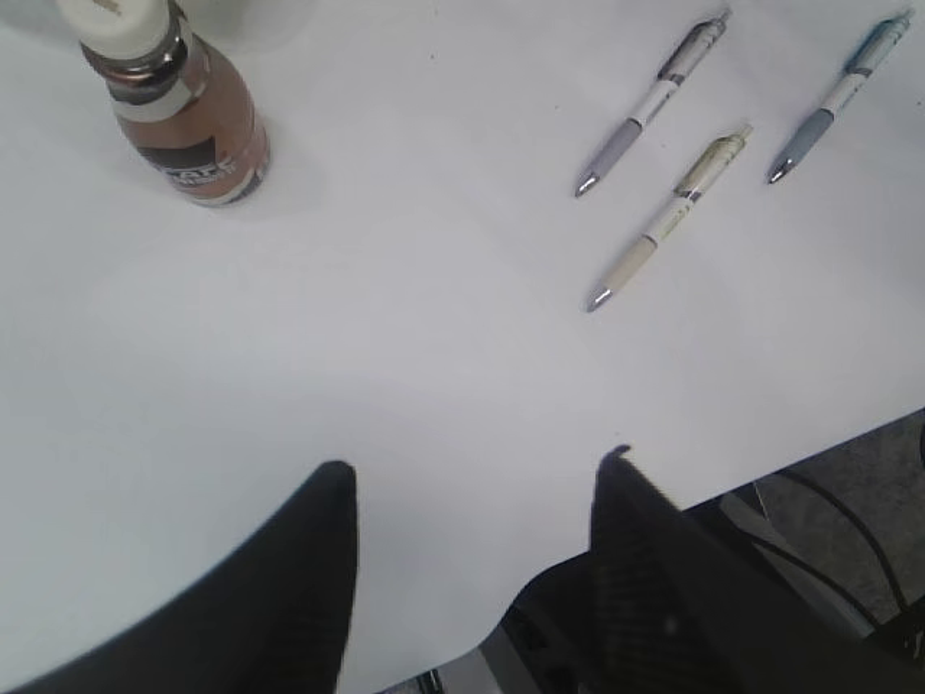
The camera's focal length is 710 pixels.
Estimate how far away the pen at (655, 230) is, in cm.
43.9
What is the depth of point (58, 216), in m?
0.383
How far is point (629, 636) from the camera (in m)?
0.099
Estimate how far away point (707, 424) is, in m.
0.413
